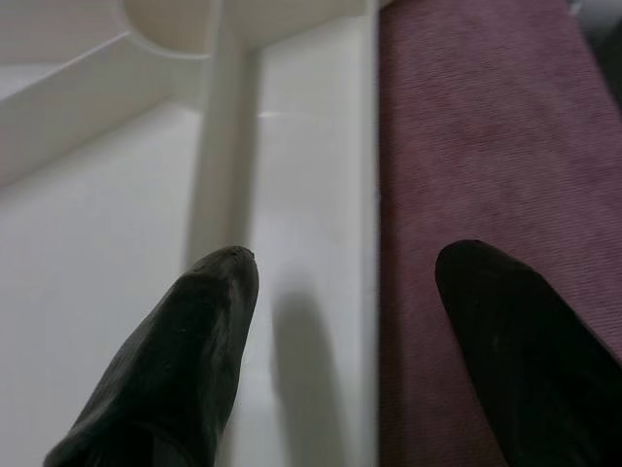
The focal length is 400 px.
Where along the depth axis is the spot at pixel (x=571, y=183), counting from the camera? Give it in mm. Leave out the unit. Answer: 123
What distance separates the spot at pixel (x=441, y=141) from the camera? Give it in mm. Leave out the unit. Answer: 136
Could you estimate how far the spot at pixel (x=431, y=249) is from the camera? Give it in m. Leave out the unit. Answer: 0.12
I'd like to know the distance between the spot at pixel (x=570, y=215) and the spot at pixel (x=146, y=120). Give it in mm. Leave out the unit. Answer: 159
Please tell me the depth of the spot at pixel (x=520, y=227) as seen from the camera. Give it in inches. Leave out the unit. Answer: 5
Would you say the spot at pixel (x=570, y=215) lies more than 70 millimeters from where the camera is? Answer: Yes
